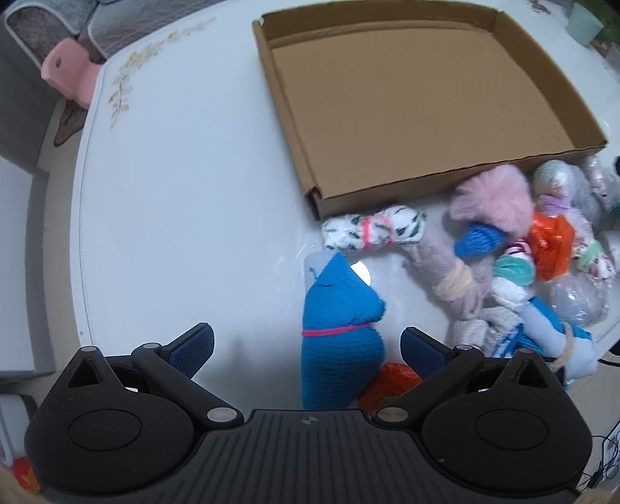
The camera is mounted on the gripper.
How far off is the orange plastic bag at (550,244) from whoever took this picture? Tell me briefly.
Roughly 6.4in.
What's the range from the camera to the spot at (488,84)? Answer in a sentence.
I'd say 8.7in.
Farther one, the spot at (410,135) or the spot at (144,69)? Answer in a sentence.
That would be the spot at (144,69).
